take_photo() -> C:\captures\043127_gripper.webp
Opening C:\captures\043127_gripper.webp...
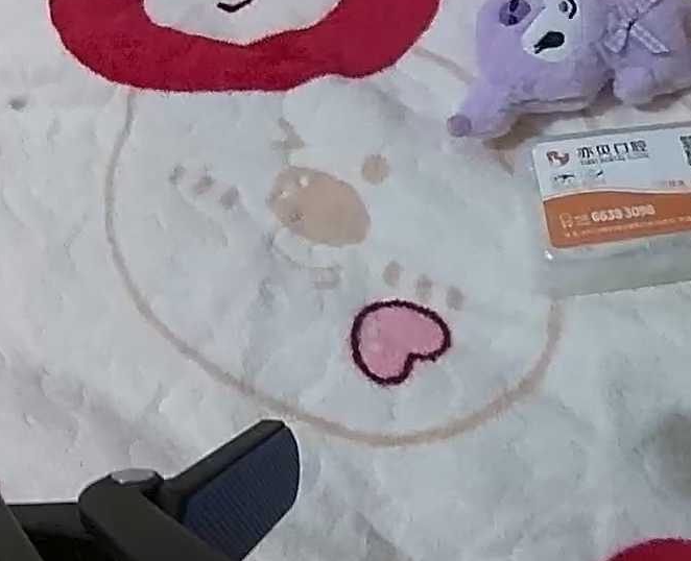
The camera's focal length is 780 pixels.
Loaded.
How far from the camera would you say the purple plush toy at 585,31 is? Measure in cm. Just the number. 30
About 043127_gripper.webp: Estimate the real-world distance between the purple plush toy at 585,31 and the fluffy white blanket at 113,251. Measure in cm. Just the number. 23
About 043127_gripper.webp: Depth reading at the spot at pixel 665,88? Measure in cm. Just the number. 31
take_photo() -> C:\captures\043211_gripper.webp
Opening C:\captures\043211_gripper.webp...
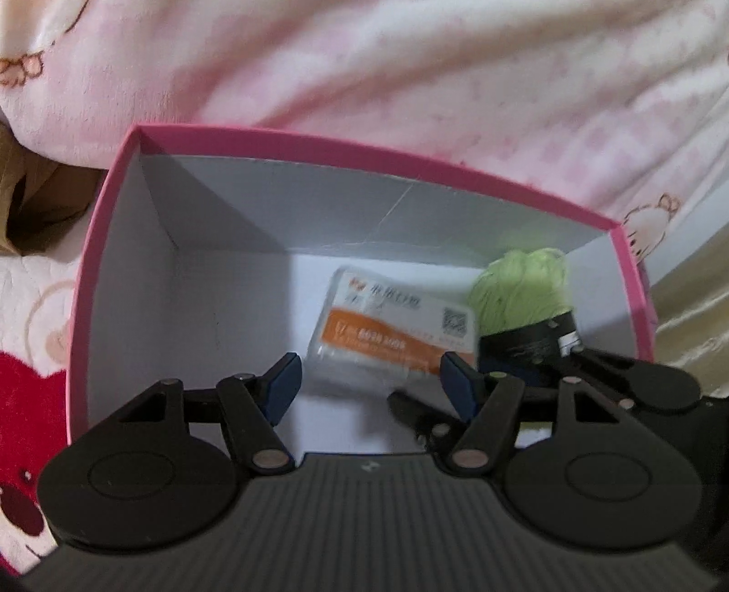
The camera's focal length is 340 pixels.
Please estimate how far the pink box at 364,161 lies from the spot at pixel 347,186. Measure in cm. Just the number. 2
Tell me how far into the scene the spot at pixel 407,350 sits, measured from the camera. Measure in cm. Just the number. 17
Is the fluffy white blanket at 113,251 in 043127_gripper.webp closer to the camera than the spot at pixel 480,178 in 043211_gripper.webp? Nope.
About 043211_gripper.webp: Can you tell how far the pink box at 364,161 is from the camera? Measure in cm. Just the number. 13
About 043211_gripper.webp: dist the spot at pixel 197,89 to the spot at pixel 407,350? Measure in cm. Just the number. 16
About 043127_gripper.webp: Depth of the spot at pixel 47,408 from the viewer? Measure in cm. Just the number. 33
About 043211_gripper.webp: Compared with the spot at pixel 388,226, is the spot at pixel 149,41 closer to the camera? Yep.
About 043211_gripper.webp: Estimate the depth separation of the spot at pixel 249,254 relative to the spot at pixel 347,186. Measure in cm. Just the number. 6
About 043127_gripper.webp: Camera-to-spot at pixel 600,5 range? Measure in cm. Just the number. 30
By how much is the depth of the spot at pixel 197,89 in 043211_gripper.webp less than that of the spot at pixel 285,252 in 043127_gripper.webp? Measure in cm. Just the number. 21
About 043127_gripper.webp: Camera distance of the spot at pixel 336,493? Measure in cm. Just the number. 29
